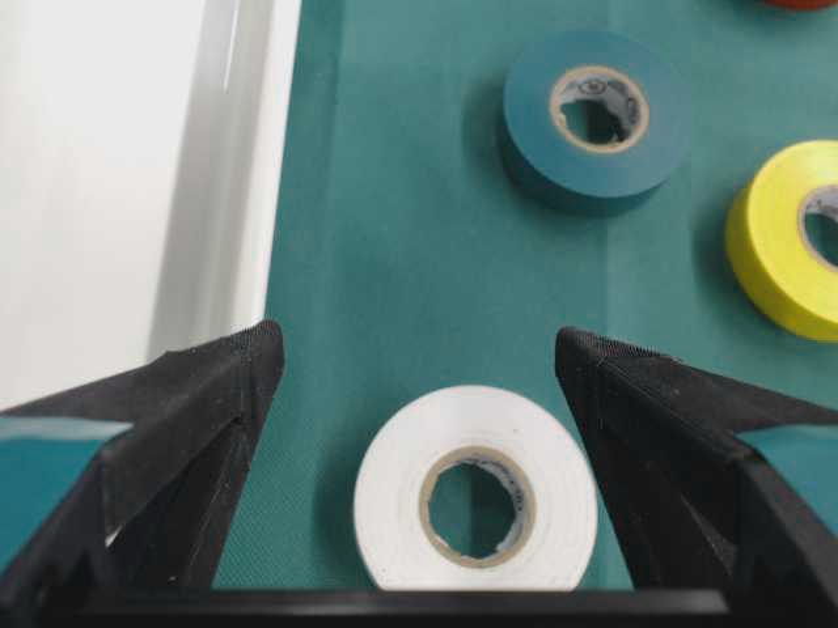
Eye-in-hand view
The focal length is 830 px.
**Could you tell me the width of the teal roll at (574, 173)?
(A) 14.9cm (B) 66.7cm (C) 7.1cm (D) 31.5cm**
(C) 7.1cm

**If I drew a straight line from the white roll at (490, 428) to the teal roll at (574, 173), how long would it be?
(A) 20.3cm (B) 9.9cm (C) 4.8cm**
(B) 9.9cm

